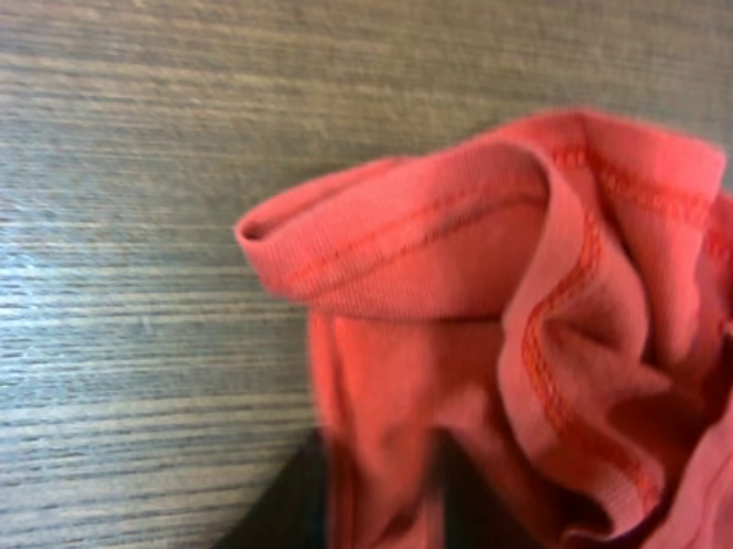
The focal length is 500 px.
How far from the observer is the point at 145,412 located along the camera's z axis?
9.6 centimetres

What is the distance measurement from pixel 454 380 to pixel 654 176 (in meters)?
0.060

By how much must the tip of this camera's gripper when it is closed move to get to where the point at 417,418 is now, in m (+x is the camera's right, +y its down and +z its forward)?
(0.008, -0.005, 0.004)

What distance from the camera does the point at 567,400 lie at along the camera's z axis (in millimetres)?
100

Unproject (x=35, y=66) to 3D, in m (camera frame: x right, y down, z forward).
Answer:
(-0.065, -0.041, 0.099)

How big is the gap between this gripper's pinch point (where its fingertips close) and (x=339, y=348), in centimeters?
2.1

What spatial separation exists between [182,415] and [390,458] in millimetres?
41

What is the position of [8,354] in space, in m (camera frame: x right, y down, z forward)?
(-0.066, 0.015, 0.093)

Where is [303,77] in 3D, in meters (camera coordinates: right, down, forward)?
(-0.014, -0.043, 0.109)

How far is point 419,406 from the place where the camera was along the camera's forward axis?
0.326 ft

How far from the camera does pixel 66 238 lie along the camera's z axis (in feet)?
0.318

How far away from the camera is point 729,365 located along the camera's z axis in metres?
0.110

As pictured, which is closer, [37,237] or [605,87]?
[37,237]

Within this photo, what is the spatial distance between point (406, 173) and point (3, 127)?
78mm

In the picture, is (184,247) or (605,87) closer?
(184,247)

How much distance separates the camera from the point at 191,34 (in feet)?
0.344

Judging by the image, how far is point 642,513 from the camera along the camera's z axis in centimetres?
9.4

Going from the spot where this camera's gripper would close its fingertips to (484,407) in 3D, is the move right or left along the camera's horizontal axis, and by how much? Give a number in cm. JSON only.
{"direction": "right", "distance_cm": 2.1}

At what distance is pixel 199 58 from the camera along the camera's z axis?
0.344 feet

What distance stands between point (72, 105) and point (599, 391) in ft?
0.399

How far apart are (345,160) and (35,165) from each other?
0.198ft

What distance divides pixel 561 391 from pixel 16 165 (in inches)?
4.57

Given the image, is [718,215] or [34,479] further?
[718,215]

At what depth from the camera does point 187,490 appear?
9.6 centimetres
